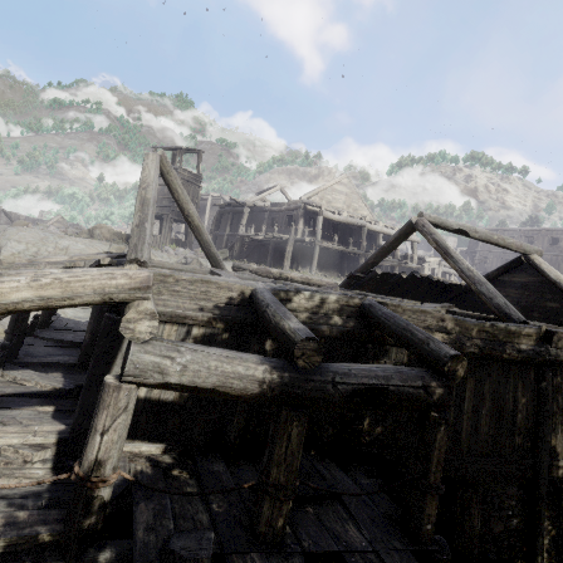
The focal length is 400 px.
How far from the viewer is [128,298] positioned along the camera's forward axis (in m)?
4.78

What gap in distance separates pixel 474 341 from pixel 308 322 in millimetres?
3985

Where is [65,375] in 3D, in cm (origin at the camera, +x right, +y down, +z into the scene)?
(-545, 234, 977)

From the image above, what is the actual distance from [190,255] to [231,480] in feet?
65.6

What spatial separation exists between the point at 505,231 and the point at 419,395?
174ft

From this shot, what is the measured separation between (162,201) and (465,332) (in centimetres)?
2634

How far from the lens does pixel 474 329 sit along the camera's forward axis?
934cm

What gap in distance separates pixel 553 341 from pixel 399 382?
637 cm

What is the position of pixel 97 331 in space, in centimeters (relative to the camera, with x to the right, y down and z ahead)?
(-494, 130, 1037)

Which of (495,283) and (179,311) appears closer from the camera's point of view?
(179,311)

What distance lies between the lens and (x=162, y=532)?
4.97 m

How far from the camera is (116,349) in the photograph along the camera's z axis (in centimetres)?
649

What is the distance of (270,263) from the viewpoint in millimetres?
29185

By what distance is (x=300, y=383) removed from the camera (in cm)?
533

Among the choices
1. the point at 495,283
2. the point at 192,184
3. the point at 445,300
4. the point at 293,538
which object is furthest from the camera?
the point at 192,184

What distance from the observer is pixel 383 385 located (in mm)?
5766

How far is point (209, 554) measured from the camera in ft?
13.8

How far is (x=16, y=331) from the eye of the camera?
9.81m

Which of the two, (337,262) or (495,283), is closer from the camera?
(495,283)

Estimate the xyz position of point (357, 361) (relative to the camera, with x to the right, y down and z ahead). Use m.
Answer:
(1.42, 1.52, 8.17)

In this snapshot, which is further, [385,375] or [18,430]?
[18,430]

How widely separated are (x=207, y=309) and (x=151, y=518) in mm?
3150

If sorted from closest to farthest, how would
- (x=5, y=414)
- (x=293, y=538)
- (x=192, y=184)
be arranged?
(x=293, y=538)
(x=5, y=414)
(x=192, y=184)
